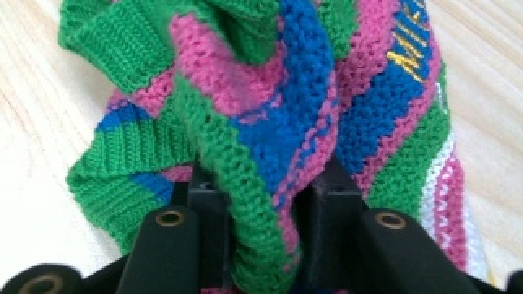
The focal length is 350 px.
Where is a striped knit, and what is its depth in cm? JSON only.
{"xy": [260, 44], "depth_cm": 8.1}
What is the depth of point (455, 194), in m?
0.092
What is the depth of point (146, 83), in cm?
9.0
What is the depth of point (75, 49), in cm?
9.4
